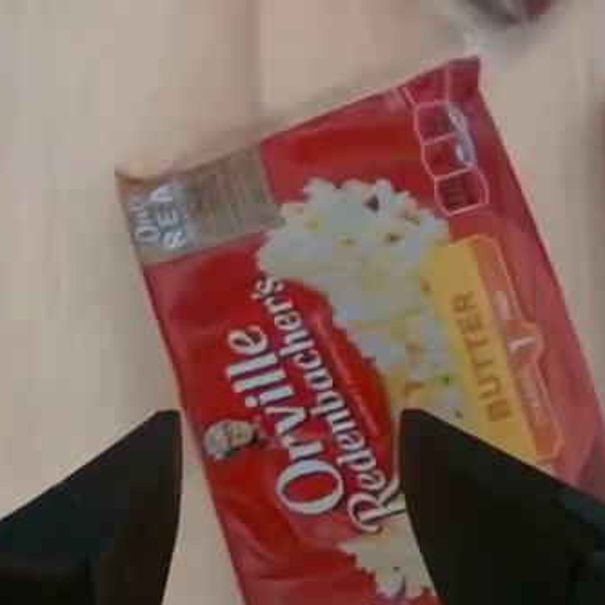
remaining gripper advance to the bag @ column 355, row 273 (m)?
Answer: 0.054m
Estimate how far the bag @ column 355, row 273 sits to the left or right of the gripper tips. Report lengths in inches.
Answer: right 0.8in
